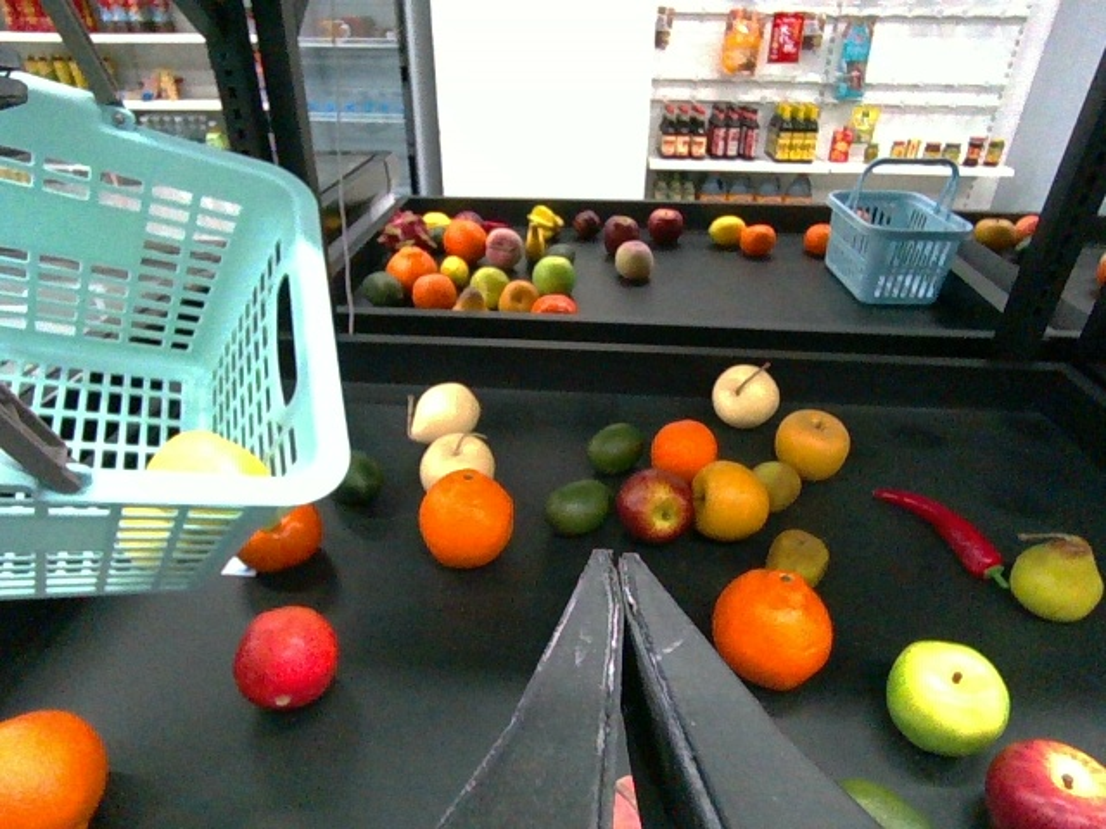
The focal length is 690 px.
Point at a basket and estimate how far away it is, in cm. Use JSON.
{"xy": [175, 261], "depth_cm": 52.2}
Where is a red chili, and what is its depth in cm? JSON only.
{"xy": [942, 527], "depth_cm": 76.5}
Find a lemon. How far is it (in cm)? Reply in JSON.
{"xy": [204, 458], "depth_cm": 42.8}
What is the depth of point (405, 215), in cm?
162.1
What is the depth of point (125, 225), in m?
0.493
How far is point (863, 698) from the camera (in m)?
0.591
